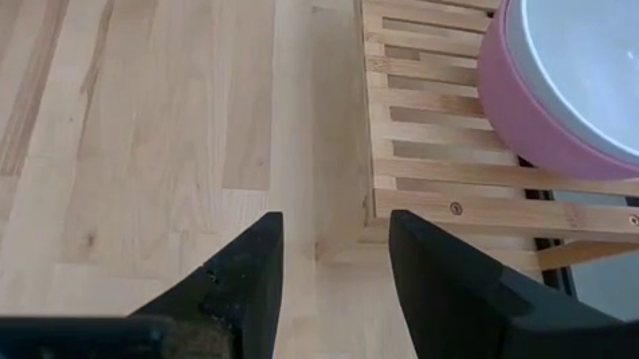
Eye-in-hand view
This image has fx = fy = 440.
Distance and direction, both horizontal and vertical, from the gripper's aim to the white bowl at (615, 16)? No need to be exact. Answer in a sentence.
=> Go 21 cm to the right and 4 cm up.
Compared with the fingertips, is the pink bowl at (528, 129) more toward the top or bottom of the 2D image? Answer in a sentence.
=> The pink bowl at (528, 129) is closer to the top edge than the fingertips.
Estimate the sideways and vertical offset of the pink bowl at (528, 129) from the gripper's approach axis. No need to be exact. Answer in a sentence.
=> The alignment correction needed for the pink bowl at (528, 129) in the gripper's frame is 13 cm to the right and 2 cm down.
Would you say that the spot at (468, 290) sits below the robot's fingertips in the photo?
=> Yes.
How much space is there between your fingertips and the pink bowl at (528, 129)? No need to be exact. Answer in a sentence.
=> It's 20 cm.
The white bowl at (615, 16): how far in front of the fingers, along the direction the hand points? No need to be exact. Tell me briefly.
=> Roughly 21 cm.
